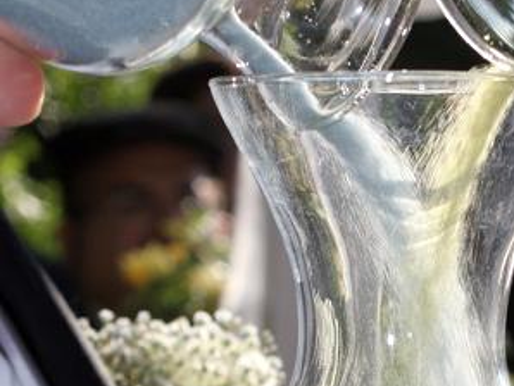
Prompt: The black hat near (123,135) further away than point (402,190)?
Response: yes

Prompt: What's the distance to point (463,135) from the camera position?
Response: 208 cm

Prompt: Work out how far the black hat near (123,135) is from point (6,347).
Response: 197 cm

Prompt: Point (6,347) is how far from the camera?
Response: 230 cm

